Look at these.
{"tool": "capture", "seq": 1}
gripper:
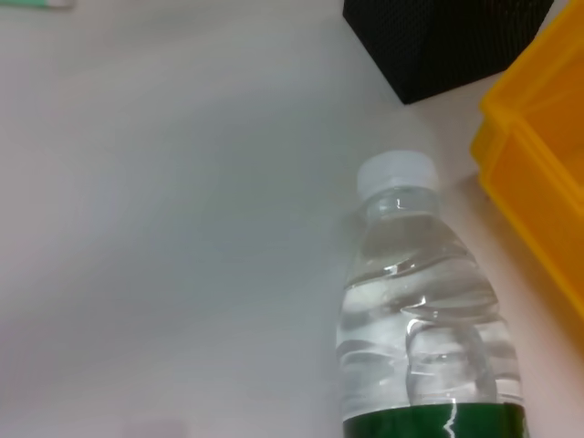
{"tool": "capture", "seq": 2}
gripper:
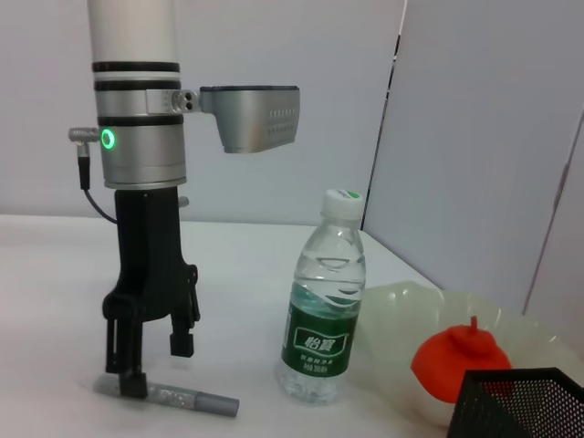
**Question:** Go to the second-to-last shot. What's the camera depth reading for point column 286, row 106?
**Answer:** 27.7 centimeters

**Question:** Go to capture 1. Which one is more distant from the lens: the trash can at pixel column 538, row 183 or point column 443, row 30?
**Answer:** Point column 443, row 30

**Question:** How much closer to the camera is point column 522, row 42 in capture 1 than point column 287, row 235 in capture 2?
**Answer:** 61.2 centimeters

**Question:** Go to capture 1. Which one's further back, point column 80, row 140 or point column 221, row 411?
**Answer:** Point column 80, row 140

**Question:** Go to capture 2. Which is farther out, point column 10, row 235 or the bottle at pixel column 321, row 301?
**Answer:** Point column 10, row 235

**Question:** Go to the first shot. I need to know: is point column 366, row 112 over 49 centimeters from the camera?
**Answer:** No

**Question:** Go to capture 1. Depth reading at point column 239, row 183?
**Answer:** 25.5 centimeters

